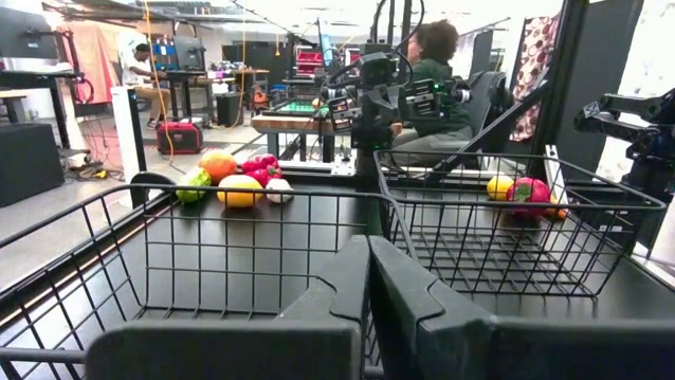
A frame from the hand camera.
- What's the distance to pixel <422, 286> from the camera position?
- About 2.8 inches.
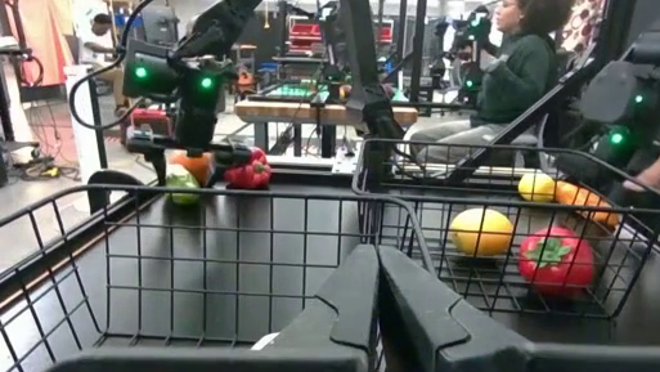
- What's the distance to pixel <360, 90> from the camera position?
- About 27.9 inches.
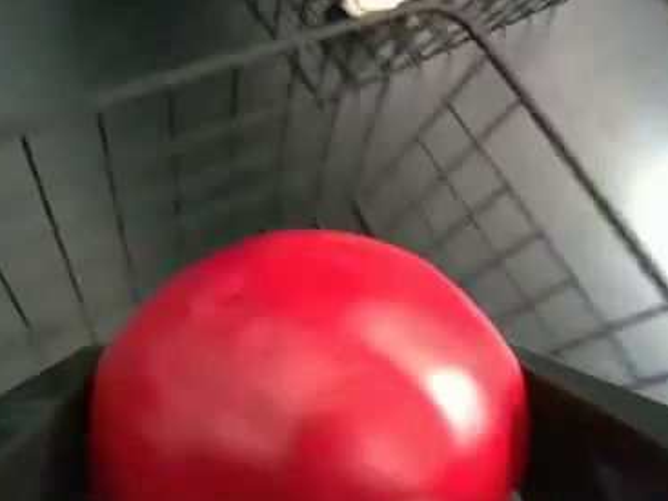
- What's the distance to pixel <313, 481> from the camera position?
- About 2.7 inches.
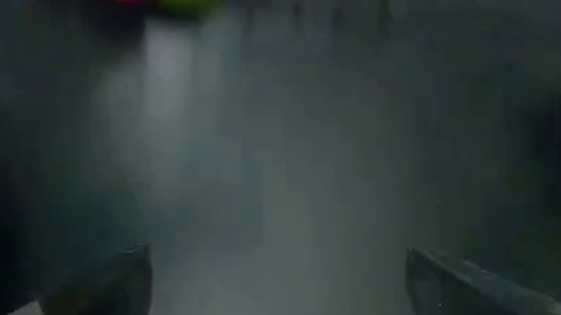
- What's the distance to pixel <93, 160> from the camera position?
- About 9.0 inches.
